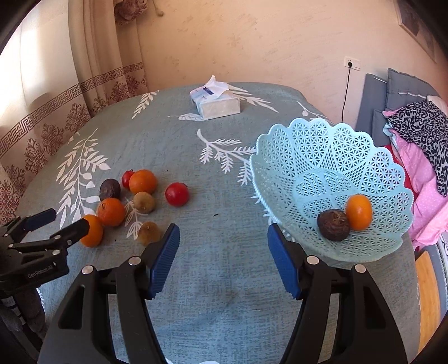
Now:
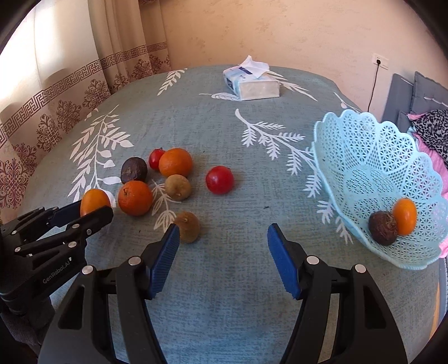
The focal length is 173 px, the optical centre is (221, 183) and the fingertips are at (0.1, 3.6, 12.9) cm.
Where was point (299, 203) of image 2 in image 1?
[246, 209]
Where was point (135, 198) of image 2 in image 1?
[111, 212]
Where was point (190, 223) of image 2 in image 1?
[151, 230]
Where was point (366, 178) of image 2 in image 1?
[318, 180]
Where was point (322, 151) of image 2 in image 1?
[268, 161]
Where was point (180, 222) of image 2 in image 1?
[144, 229]
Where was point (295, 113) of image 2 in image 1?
[253, 127]
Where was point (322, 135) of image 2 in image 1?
[268, 147]
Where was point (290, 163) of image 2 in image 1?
[241, 175]
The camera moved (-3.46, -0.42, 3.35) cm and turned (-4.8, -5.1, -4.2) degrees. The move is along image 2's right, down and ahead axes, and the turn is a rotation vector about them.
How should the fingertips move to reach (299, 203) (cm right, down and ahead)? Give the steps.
Same point in image 1: (246, 209)
Lens distortion: too large to triangulate
Estimated depth ≈ 16.3 cm
Right of the camera ≈ 7.9 cm
Down from the camera ≈ 2.0 cm
Offset = (right, down, depth) - fingertips = (7.9, 2.0, 16.3) - (0.1, 3.6, 12.9) = (7.8, -1.6, 3.4) cm
Between the fingers? no
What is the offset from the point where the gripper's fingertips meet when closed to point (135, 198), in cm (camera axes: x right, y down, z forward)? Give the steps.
Same point in image 1: (111, 212)
Lens distortion: too large to triangulate
Estimated depth ≈ 15.3 cm
Right of the camera ≈ -8.4 cm
Down from the camera ≈ 1.4 cm
Offset = (right, down, depth) - fingertips = (-8.4, 1.4, 15.3) - (0.1, 3.6, 12.9) = (-8.5, -2.2, 2.4) cm
Between the fingers? no
